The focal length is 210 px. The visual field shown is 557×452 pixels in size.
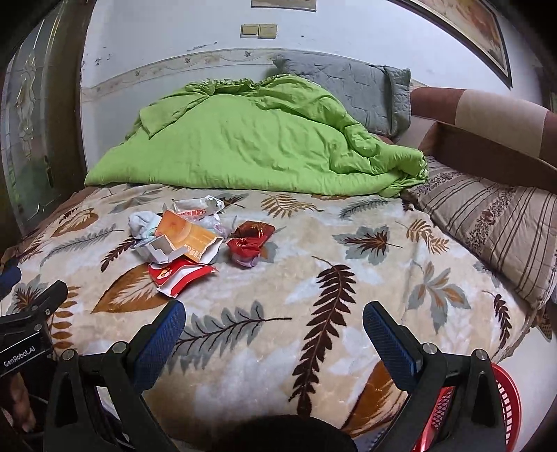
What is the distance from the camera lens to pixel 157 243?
26.4 cm

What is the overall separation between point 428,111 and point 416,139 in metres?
0.173

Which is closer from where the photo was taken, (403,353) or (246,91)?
(403,353)

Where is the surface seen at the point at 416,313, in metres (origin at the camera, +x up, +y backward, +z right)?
(-0.104, -0.239, 0.199)

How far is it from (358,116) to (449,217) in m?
0.595

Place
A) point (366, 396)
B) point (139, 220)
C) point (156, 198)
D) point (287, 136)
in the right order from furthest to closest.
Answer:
point (287, 136) → point (156, 198) → point (139, 220) → point (366, 396)

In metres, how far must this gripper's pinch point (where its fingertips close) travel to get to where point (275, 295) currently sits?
0.148

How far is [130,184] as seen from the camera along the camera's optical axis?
0.608 m

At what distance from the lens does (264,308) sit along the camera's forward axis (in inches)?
9.94

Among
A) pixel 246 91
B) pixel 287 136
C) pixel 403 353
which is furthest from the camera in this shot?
pixel 246 91

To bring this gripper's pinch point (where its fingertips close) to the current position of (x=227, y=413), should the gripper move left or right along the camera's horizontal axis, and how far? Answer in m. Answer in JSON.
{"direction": "left", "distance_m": 0.046}

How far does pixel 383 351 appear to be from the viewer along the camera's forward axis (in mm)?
79

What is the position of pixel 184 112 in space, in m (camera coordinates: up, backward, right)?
(0.469, -0.635, -0.333)

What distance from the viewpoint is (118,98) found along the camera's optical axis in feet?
2.430

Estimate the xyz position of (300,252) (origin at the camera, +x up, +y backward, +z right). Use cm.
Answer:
(-2.2, -36.0, 4.4)

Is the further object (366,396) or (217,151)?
(217,151)

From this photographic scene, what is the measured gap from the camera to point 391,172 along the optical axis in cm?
61.7

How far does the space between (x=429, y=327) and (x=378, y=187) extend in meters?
0.512

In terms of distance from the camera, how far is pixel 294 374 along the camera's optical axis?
185mm

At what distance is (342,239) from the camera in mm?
408

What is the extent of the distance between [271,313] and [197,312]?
9.1cm

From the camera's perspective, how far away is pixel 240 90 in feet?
2.534

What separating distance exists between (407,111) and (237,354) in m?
1.073

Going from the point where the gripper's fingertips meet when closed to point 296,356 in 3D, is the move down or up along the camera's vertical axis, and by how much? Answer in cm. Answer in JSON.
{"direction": "down", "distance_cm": 8.6}

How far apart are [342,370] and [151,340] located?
194 millimetres

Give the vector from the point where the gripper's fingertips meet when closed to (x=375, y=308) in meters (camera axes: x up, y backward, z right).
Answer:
(0.002, 0.034, 0.049)

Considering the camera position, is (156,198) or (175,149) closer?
(156,198)
